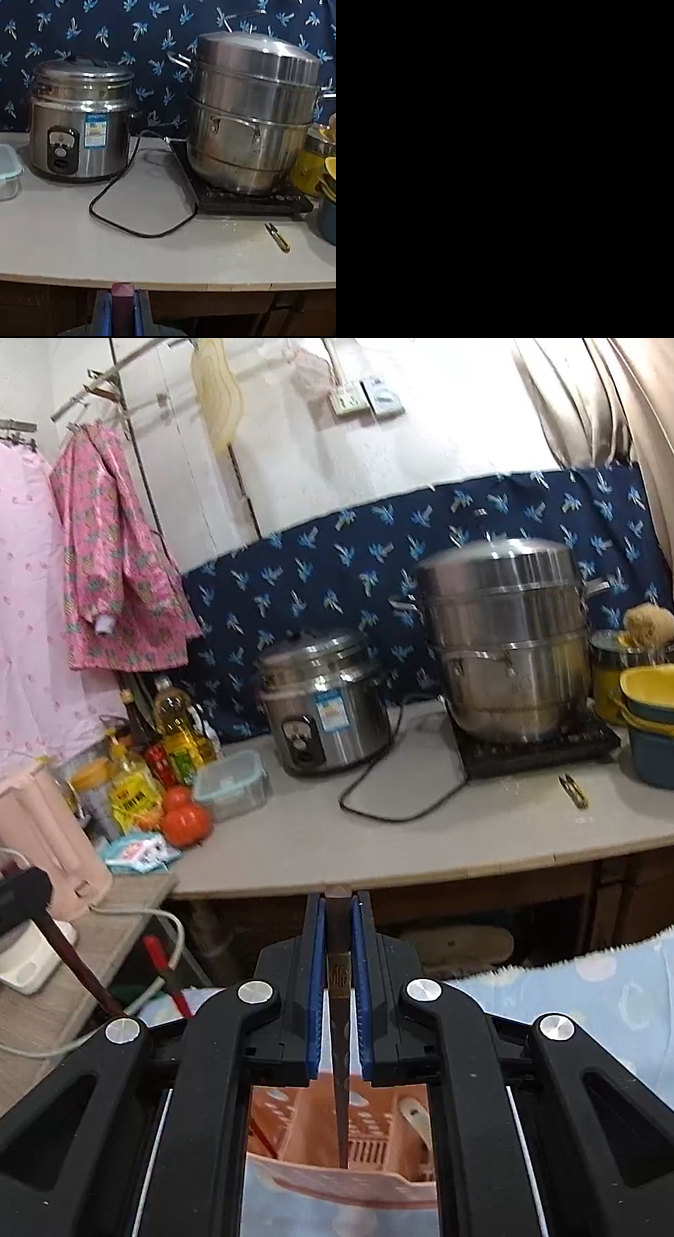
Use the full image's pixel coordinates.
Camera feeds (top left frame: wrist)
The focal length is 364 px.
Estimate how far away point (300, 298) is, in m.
0.773
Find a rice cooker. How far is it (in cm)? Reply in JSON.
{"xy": [84, 121], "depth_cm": 74.6}
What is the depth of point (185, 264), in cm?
60.9
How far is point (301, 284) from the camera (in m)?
0.581
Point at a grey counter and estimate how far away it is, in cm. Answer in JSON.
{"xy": [181, 248], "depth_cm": 64.9}
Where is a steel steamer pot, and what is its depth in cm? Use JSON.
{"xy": [254, 112], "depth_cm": 64.9}
